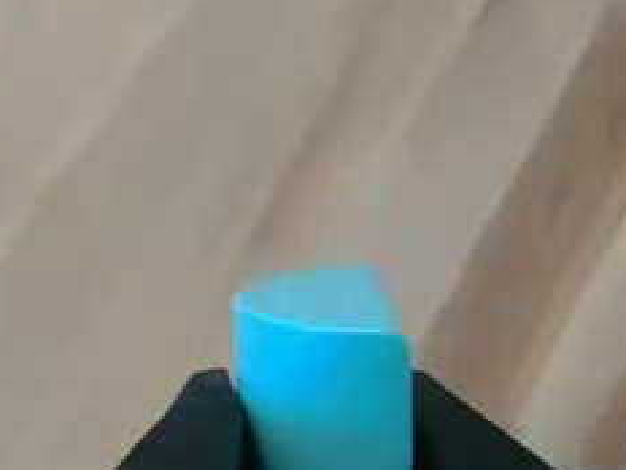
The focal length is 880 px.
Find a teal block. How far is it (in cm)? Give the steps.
Position in the image: (322, 349)
Endpoints: (254, 442), (411, 442)
Apparent size = 411 − 254 = 157 px
True size ≈ 1.6 cm
Depth = focal length × true size / apparent size = 880 × 1.6 / 157 = 9.0 cm
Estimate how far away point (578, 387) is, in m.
0.30
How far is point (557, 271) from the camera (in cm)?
30.6
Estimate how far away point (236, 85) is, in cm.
29.7
